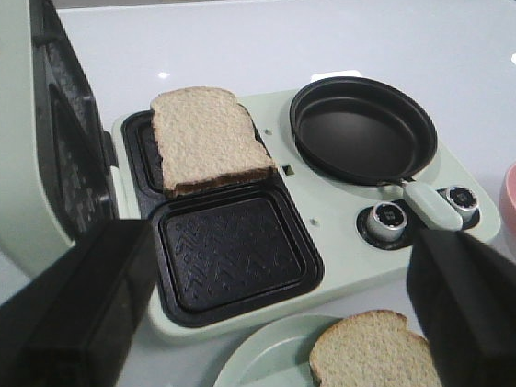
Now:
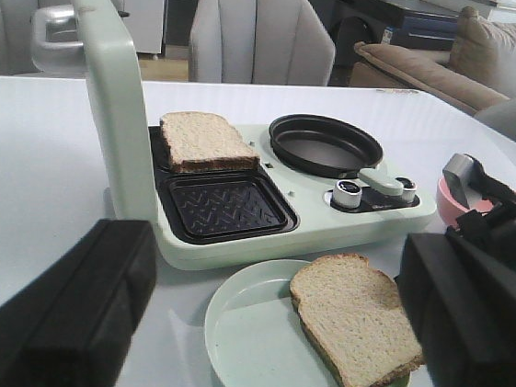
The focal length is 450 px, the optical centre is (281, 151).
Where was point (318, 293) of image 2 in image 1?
[343, 371]
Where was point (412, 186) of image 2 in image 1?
[473, 201]
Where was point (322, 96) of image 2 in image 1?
[361, 10]
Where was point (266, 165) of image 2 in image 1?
[284, 170]
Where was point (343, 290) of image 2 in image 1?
[374, 367]
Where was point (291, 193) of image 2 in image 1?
[314, 221]
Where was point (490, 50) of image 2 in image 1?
out of view
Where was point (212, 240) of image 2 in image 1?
[211, 316]
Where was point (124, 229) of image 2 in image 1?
on the gripper
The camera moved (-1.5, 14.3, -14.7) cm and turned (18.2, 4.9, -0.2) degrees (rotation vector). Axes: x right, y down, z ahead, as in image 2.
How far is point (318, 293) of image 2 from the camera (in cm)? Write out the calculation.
Match in image 1: (343, 371)
Lens distortion: small
Corrected for the turn = (343, 371) rotated by (-18.2, -4.9, 0.2) degrees = (313, 586)
Parallax in y = 586 − 293 = 293 px
Pixels from centre = 586 − 151 = 435 px
Depth = (focal length × move down − pixels from centre × move ahead) ÷ parallax = (450 × 14.3 − 435 × (-14.7)) ÷ 293 = (6435 − (-6394.5)) ÷ 293 = 12829.5 ÷ 293 = 43.8 cm
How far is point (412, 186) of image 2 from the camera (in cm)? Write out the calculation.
Match in image 1: (473, 201)
Lens distortion: small
Corrected for the turn = (473, 201) rotated by (-18.2, -4.9, 0.2) degrees = (443, 353)
Parallax in y = 353 − 186 = 167 px
Pixels from centre = 353 − 151 = 202 px
Depth = (focal length × move down − pixels from centre × move ahead) ÷ parallax = (450 × 14.3 − 202 × (-14.7)) ÷ 167 = (6435 − (-2969.4)) ÷ 167 = 9404.4 ÷ 167 = 56.3 cm
